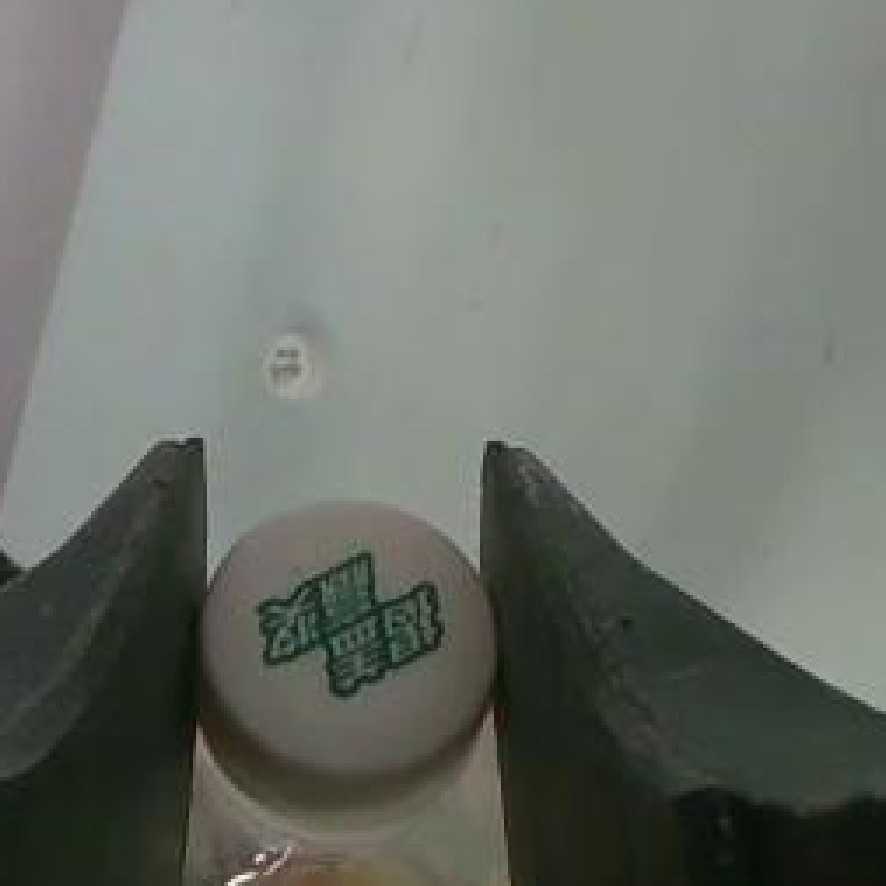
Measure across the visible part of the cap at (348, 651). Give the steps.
Actual size ≈ 3.0 cm
Endpoints: (348, 502), (348, 817)
Size in pixels = 817 − 502 = 315 px
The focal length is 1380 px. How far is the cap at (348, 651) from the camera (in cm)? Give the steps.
Depth = focal length × actual size / size in pixels = 1380 × 3.0 / 315 = 13.1 cm
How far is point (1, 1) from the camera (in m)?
0.79
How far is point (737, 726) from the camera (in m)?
0.07
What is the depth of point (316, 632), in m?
0.13
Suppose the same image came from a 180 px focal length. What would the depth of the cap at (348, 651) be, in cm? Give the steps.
Depth = focal length × actual size / size in pixels = 180 × 3.0 / 315 = 1.7 cm
